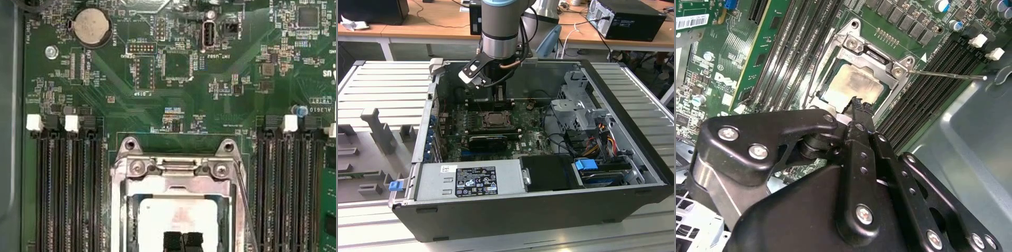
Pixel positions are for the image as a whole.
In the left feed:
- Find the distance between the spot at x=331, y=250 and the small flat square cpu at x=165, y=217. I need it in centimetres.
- around 8.8 cm
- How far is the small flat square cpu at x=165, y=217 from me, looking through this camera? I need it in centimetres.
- around 19.6 cm
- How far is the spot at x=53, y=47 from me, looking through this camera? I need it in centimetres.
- around 19.9 cm
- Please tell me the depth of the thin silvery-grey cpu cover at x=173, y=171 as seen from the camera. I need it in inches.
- around 7.8 in
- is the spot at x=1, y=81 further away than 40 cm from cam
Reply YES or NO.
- NO
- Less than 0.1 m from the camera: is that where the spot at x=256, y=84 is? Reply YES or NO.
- NO
